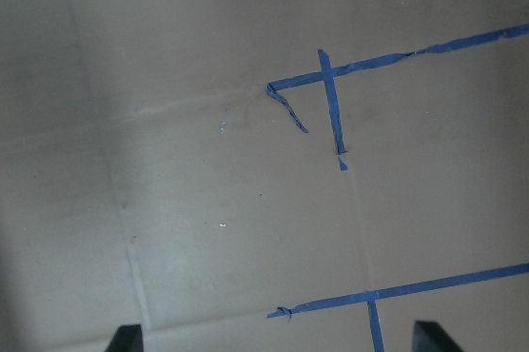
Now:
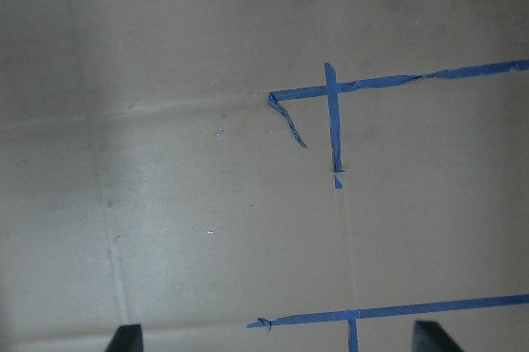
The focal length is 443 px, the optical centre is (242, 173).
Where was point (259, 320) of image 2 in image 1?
[278, 309]
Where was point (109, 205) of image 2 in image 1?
[124, 206]
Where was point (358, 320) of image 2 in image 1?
[377, 300]
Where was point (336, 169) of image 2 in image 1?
[339, 152]
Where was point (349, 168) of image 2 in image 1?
[352, 150]
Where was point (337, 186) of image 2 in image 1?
[342, 168]
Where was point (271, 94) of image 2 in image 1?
[269, 85]
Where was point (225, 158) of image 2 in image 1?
[231, 151]
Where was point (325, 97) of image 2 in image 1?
[322, 82]
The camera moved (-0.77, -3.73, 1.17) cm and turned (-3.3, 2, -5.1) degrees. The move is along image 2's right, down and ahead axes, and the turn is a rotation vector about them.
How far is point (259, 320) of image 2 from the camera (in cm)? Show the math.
Same point in image 1: (278, 309)
Lens distortion: small
With the camera's turn undone = (278, 309) rotated by (3.3, -2, 5.1) degrees = (251, 283)
Parallax in y = 283 − 320 = -37 px
Pixels from centre = 283 − 173 = 110 px
Depth = (focal length × move down − pixels from centre × move ahead) / parallax = (443 × (-3.73) − 110 × 1.17) / (-37) = (-1652.39 − 128.7) / (-37) = -1781.09 / (-37) = 48.1 cm
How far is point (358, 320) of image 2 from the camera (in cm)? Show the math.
Same point in image 1: (377, 300)
Lens distortion: small
With the camera's turn undone = (377, 300) rotated by (3.3, -2, 5.1) degrees = (348, 282)
Parallax in y = 282 − 320 = -38 px
Pixels from centre = 282 − 173 = 109 px
Depth = (focal length × move down − pixels from centre × move ahead) / parallax = (443 × (-3.73) − 109 × 1.17) / (-38) = (-1652.39 − 127.53) / (-38) = -1779.92 / (-38) = 46.8 cm
